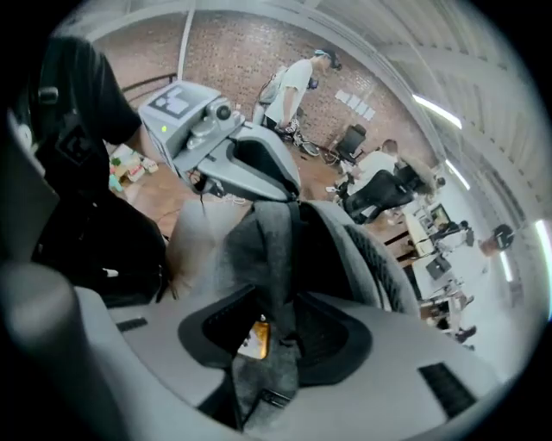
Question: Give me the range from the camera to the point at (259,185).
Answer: ~13.6 centimetres.

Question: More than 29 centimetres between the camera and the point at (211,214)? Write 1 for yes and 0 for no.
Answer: 1

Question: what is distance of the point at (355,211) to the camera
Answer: ~132.0 centimetres.

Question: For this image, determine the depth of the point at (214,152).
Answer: ~12.8 centimetres.

